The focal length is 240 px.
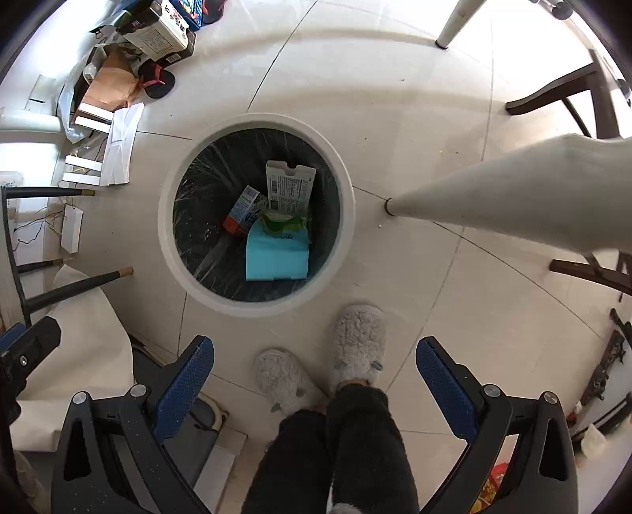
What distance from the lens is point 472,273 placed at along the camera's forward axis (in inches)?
20.46

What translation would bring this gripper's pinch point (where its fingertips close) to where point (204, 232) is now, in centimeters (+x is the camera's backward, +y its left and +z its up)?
(-21.3, 16.9, 9.2)

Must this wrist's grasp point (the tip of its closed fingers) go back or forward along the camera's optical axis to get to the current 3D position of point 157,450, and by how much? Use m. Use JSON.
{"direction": "back", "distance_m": 0.089}

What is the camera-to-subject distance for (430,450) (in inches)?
24.41

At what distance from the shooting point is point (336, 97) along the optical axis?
1.540 ft

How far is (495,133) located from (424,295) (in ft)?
1.578

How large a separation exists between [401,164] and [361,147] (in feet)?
0.324

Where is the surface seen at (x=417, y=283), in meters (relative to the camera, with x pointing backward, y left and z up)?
(-0.533, -0.238, -0.033)

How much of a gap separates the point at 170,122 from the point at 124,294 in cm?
53.6

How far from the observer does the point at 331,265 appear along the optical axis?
29.0 centimetres

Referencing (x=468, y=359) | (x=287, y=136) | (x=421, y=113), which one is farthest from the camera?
(x=468, y=359)

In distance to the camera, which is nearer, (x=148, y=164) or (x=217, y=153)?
(x=217, y=153)

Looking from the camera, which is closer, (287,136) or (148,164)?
(287,136)

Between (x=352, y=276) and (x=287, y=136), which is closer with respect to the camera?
(x=287, y=136)

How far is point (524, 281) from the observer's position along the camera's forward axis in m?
0.512

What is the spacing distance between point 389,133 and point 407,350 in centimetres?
52.6

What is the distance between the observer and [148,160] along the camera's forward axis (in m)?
0.524

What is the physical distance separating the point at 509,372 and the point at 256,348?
2.657 ft

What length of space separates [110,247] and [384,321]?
0.832 m

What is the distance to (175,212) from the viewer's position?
29.5 centimetres

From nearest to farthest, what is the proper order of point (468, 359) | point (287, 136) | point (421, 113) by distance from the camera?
point (287, 136) < point (421, 113) < point (468, 359)

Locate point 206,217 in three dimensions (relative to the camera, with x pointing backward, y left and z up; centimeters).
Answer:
(-34.7, 16.8, 8.1)

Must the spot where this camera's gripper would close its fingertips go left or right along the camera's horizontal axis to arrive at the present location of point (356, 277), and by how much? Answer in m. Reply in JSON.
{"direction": "right", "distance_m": 0.091}

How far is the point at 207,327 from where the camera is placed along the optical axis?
1.903 ft

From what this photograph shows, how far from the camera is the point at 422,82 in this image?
1.420 ft

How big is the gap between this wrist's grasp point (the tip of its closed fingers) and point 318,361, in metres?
0.487

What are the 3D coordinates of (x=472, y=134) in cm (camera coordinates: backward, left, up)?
(-44.4, -39.1, 33.6)
